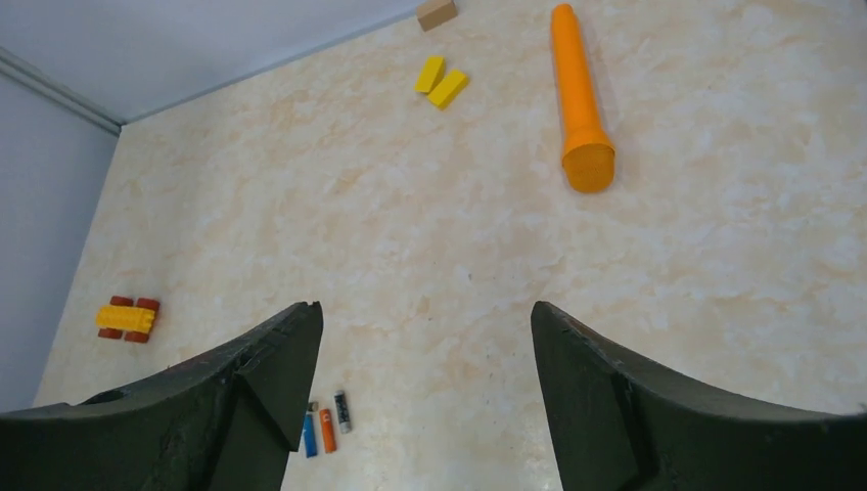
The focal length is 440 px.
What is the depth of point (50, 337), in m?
0.76
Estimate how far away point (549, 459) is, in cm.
36.9
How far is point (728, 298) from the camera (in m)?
0.36
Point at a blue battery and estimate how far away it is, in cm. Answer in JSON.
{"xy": [311, 452], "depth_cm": 45.5}
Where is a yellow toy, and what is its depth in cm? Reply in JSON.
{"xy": [431, 74], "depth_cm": 55.5}
